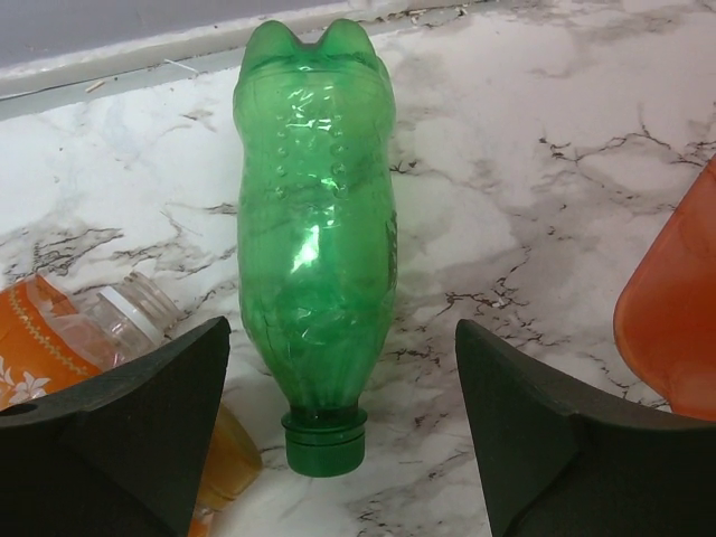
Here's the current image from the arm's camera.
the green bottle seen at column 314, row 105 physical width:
5.6 centimeters
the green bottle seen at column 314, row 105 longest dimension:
14.8 centimeters
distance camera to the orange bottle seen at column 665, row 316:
18.4 centimeters
